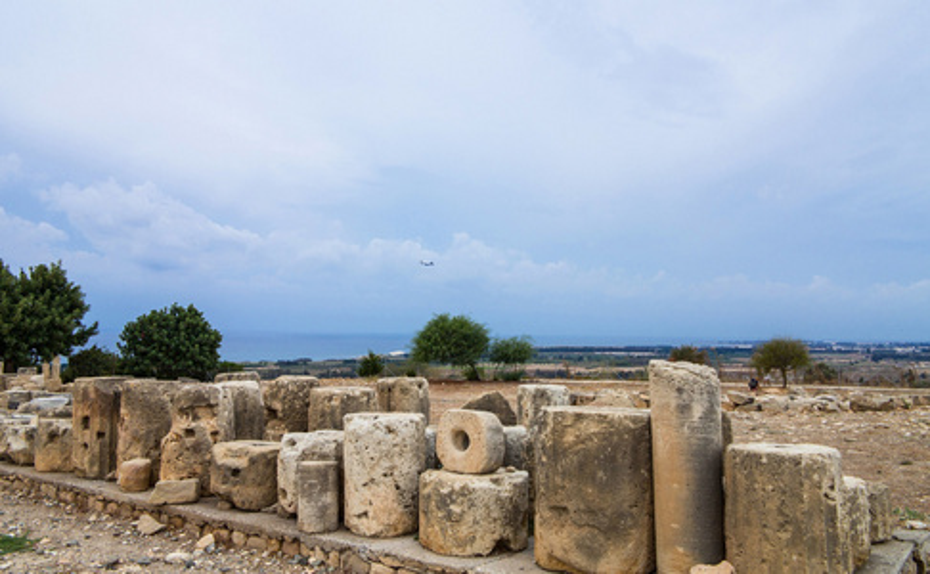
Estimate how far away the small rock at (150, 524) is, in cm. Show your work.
Opposite edges: (136, 525), (165, 525)
Physical size ~ 32.5 cm
Size in pixels = 165 - 136 = 29 px
Focal length ~ 660 px
Depth = focal length * physical size / size in pixels = 660 * 32.5 / 29 = 739.7 cm
